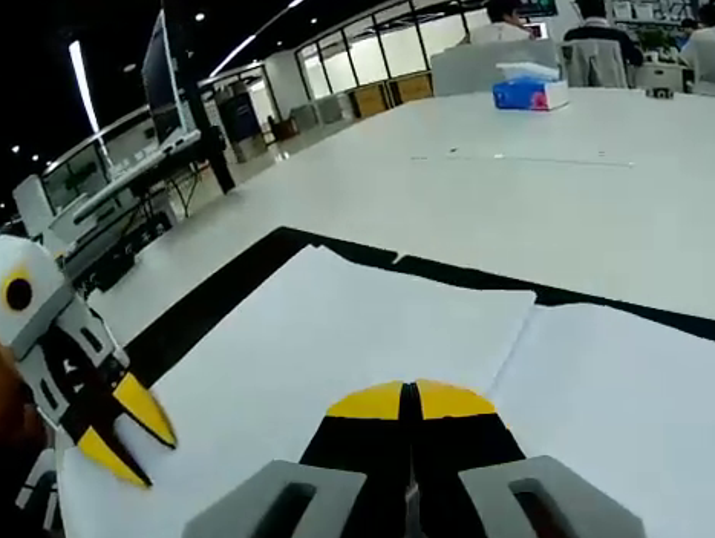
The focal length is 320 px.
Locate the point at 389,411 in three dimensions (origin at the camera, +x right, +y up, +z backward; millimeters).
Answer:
(8, -42, -89)

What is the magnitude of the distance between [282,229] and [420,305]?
0.23 meters

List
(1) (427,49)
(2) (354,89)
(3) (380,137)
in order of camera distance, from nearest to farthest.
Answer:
(3) (380,137) → (1) (427,49) → (2) (354,89)

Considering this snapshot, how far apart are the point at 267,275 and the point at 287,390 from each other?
139 mm

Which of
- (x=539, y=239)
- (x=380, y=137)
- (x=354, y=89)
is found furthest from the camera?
(x=354, y=89)

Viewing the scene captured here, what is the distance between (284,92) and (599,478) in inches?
259.06

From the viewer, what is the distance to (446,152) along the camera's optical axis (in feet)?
1.32

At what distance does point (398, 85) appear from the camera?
5.09m

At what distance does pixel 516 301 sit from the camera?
0.15 meters

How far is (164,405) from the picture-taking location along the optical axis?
17.8 cm

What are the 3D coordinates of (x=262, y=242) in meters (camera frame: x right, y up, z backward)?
(-0.106, 0.027, -0.346)

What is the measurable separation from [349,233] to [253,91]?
20.981 feet

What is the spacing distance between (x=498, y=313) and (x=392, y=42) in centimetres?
607.8

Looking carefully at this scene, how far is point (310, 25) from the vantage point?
15.699 feet

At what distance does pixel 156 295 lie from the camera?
0.34m

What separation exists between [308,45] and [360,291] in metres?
6.57

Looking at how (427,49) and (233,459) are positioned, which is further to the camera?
(427,49)

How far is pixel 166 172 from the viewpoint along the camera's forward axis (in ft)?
1.64

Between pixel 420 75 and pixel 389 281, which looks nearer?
pixel 389 281

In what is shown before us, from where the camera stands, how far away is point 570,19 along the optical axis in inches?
103.06

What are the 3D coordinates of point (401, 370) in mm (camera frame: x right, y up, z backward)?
(20, -48, -146)

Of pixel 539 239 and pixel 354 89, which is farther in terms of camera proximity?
pixel 354 89

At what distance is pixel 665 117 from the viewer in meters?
0.30
